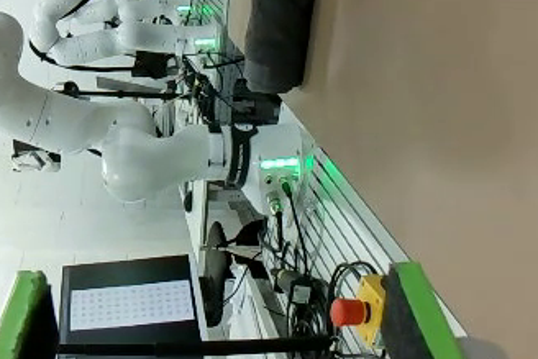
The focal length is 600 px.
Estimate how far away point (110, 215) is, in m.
4.653
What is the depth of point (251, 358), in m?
1.317
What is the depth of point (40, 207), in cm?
460.5
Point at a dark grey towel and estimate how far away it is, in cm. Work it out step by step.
Pixel: (282, 5)
Opposite edges: (251, 8), (312, 14)
Apparent size = sqrt((312 - 251)^2 + (14 - 8)^2) = 61 px
Physical size ≈ 7.7 cm
Depth = focal length * physical size / apparent size = 600 * 7.7 / 61 = 75.7 cm
